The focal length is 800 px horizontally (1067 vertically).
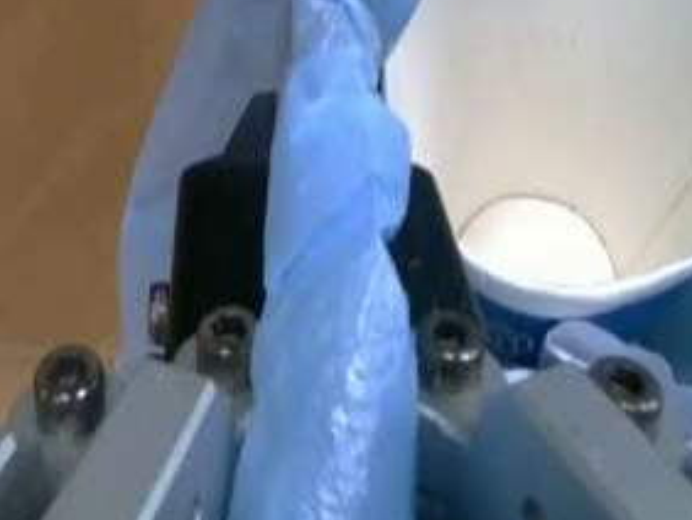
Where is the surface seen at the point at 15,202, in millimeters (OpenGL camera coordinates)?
(-356, 45, -828)

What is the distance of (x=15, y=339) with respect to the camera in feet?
2.63

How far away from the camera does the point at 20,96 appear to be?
85.0cm

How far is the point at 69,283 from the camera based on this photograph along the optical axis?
83.2 centimetres

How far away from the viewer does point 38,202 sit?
836 millimetres

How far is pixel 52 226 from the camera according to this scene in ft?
2.75

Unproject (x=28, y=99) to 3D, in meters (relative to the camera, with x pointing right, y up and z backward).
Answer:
(-0.356, 0.134, -0.854)

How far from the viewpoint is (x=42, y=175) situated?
2.768 feet

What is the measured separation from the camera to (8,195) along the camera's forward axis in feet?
2.71

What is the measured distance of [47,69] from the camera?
34.16 inches

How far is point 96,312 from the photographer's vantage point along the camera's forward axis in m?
0.84
